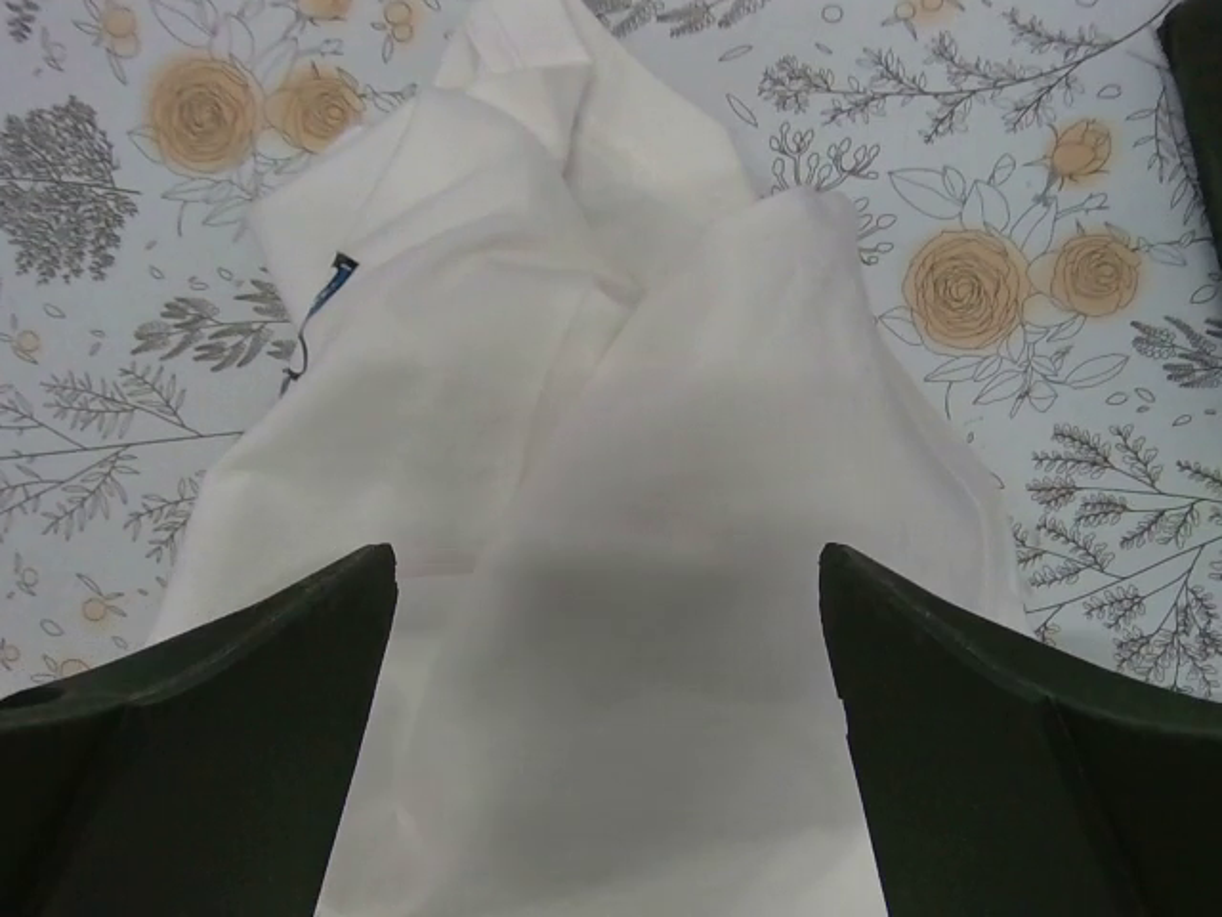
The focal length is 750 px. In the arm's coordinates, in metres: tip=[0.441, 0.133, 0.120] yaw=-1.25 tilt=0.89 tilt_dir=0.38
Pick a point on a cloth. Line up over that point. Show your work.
Cloth: at (634, 383)
Spot straight below the gripper: (618, 545)
Offset right in the image ≈ 0.004 m
Offset up in the image ≈ 0.041 m
Image right, in the arm's axes = (cos(yaw), sin(yaw)) = (cos(-1.25), sin(-1.25)) = (0.315, -0.949)
Image up, in the arm's axes = (-sin(yaw), cos(yaw)) = (0.949, 0.315)
Move = offset right · image right + offset up · image up = 0.004 · (0.315, -0.949) + 0.041 · (0.949, 0.315) = (0.040, 0.009) m
New position = tip + move = (0.441, 0.133) + (0.040, 0.009) = (0.481, 0.142) m
Length of the move = √(0.040² + 0.009²) = 0.041 m
Lined up already (within 0.02 m)? 0.041 ≥ 0.02, so no
